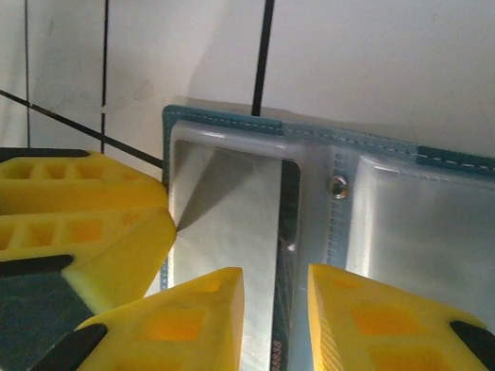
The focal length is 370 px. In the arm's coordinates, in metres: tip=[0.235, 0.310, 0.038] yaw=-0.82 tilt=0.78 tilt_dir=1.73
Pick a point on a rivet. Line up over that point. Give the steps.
Rivet: pixel (340, 187)
Spot straight below the gripper: (313, 264)
Gap right in the image ≈ 0.008 m
Gap up in the image ≈ 0.023 m
Image right, in the arm's axes = (cos(yaw), sin(yaw)) = (cos(-0.82), sin(-0.82)) = (0.682, -0.731)
Image up, in the arm's axes = (-sin(yaw), cos(yaw)) = (0.731, 0.682)
Move = gap right × image right + gap up × image up = 0.008 × (0.682, -0.731) + 0.023 × (0.731, 0.682) = (0.022, 0.010) m
Goal = tip + move = (0.235, 0.310) + (0.022, 0.010) = (0.257, 0.320) m
Distance to move = √(0.022² + 0.010²) = 0.024 m
Lined up already (within 0.02 m)? 0.024 ≥ 0.02, so no
